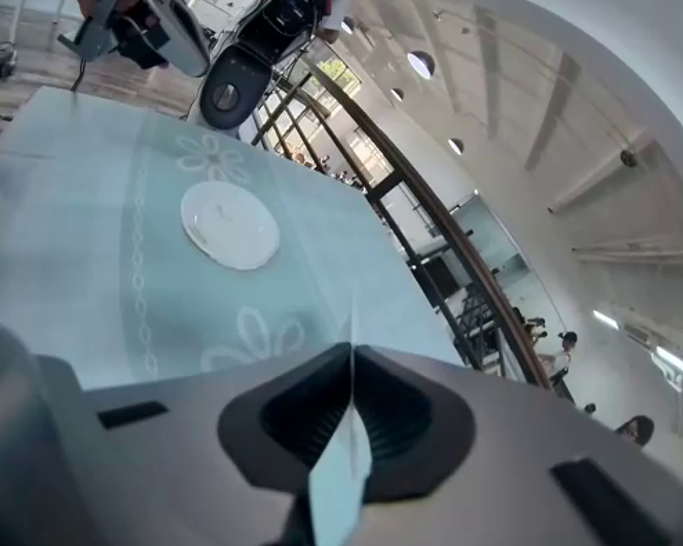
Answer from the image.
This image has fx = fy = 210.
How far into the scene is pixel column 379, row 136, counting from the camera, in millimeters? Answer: 858
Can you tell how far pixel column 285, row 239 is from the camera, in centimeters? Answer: 37
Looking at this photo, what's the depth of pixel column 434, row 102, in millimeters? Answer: 4765
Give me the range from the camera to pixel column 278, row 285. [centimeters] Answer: 32
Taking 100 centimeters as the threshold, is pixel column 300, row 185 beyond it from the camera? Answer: No.
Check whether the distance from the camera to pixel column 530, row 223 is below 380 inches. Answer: Yes.
